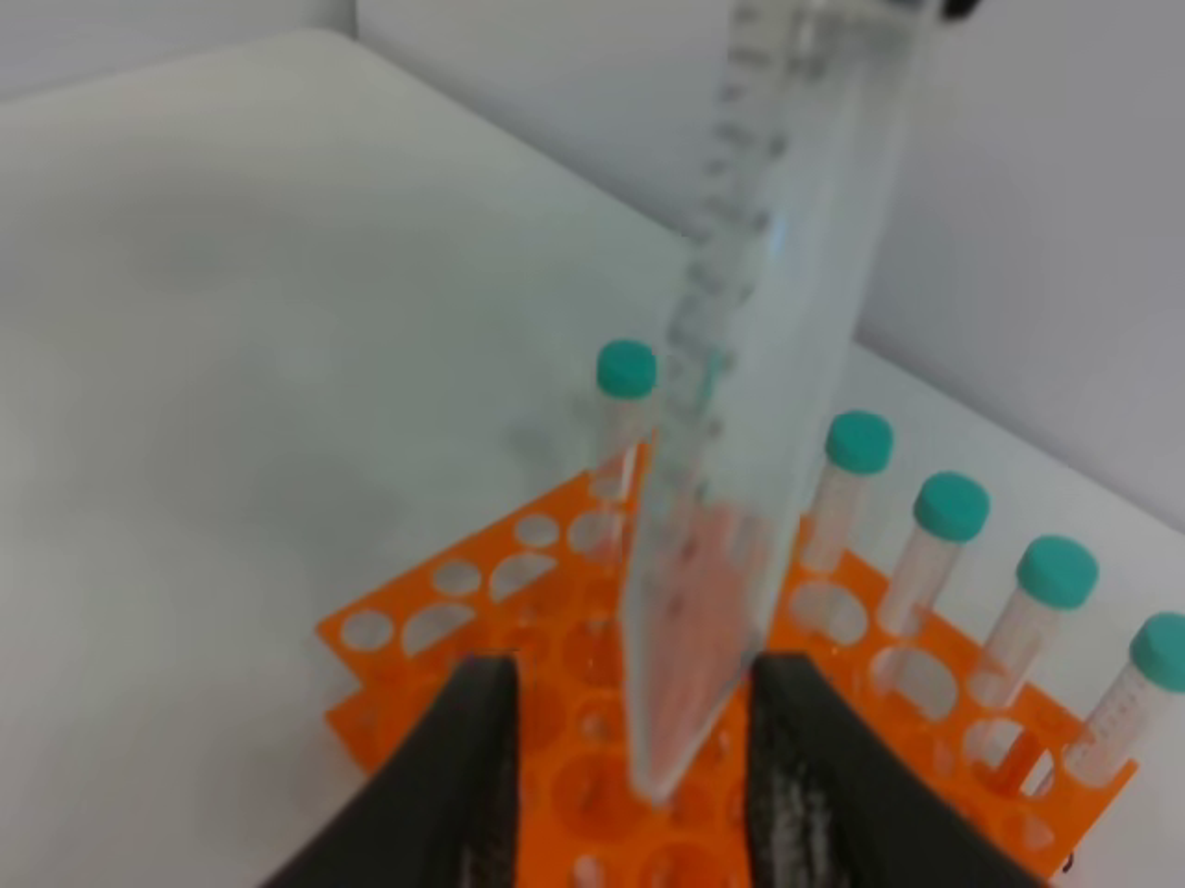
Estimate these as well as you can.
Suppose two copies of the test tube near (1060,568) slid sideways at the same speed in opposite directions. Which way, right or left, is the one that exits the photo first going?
right
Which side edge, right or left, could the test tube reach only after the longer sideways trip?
left
